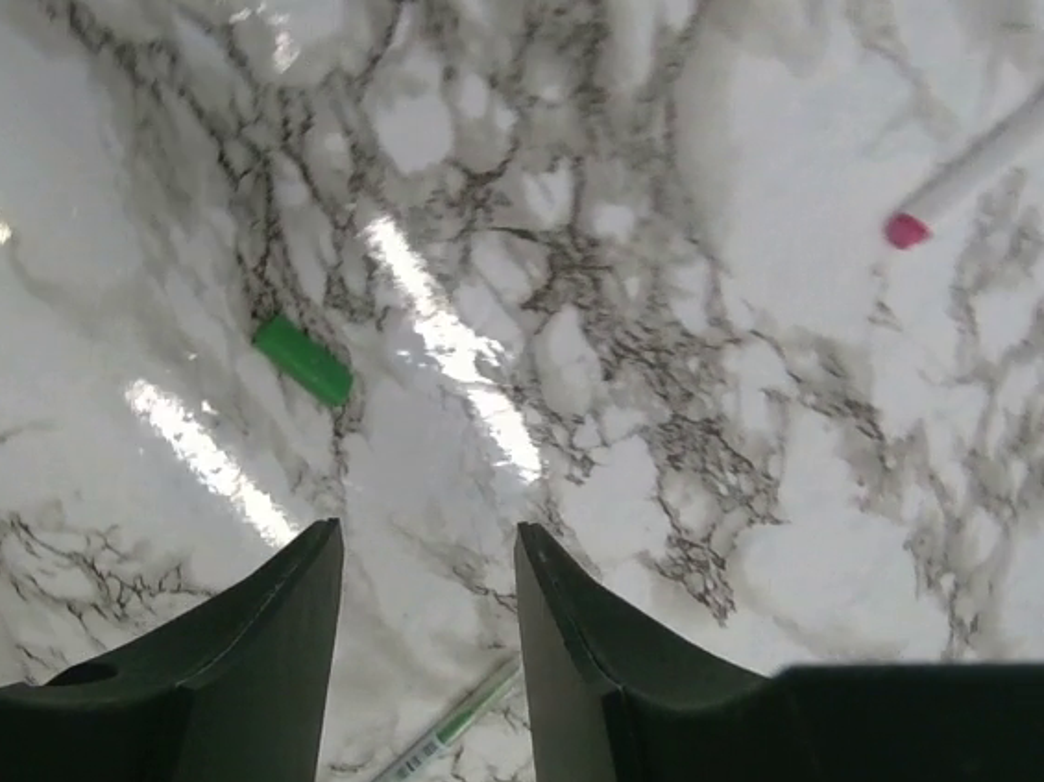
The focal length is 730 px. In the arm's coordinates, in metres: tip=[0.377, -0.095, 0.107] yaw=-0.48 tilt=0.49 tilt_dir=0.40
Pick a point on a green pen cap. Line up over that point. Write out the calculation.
Green pen cap: pixel (302, 359)
Going straight down, the gripper lands at: (349, 392)
Offset right in the image ≈ -0.012 m
Offset up in the image ≈ 0.013 m
Image right, in the arm's axes = (cos(yaw), sin(yaw)) = (cos(-0.48), sin(-0.48)) = (0.887, -0.462)
Image up, in the arm's axes = (-sin(yaw), cos(yaw)) = (0.462, 0.887)
Move = offset right · image right + offset up · image up = -0.012 · (0.887, -0.462) + 0.013 · (0.462, 0.887) = (-0.005, 0.017) m
Goal = tip + move = (0.377, -0.095) + (-0.005, 0.017) = (0.372, -0.078) m
Length of the move = √((-0.005)² + 0.017²) = 0.018 m
Already lined up (within 0.02 m)? 0.018 < 0.02, so yes
